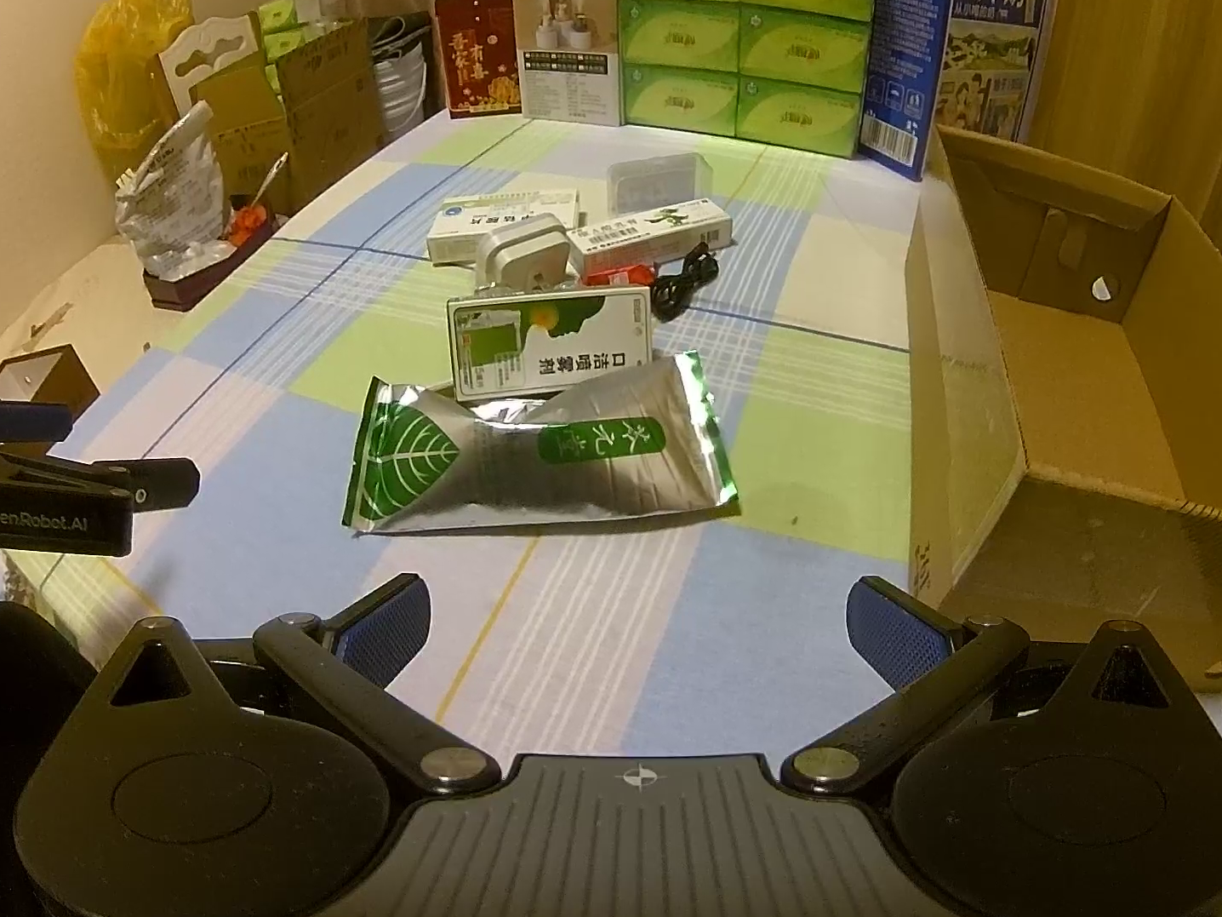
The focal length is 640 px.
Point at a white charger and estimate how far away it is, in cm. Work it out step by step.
Pixel: (524, 255)
Endpoints: (476, 253), (569, 253)
Span in pixels = 569 - 476 = 93 px
Actual span ≈ 7.6 cm
Depth = focal length × actual span / span in pixels = 640 × 7.6 / 93 = 52.3 cm
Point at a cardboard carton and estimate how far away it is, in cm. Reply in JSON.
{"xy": [322, 117], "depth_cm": 118.7}
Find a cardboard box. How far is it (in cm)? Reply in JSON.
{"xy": [960, 2], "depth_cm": 48.1}
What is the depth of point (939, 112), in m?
0.584
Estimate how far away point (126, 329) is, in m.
1.002
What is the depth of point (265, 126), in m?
1.102
